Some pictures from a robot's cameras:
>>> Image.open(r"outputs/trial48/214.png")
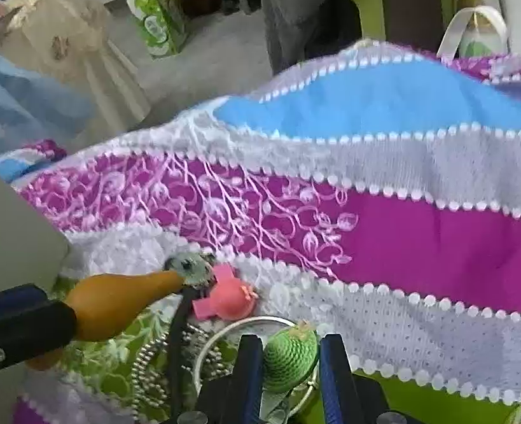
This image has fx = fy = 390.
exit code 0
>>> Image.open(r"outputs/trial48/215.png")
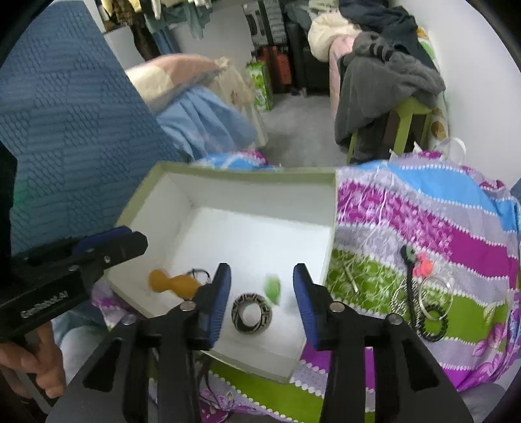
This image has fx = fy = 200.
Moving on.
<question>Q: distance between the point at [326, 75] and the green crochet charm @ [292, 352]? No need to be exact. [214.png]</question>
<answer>That's roughly 24 centimetres.</answer>
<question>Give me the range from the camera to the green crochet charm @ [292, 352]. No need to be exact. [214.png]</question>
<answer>It's about 12 centimetres away.</answer>
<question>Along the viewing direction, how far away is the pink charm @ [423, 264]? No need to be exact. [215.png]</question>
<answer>The camera is 19 centimetres from the pink charm @ [423, 264].</answer>
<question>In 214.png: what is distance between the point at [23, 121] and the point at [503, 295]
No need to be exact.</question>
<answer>Roughly 65 centimetres in a straight line.</answer>
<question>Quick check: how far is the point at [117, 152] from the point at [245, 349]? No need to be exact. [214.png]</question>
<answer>approx 23 centimetres</answer>
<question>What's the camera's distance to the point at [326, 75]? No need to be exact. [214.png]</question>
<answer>It's 30 centimetres away.</answer>
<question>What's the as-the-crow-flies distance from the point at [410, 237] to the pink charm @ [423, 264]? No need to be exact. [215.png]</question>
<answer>Estimated: 5 centimetres.</answer>
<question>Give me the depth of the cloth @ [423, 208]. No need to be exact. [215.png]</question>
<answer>Its depth is about 23 centimetres.</answer>
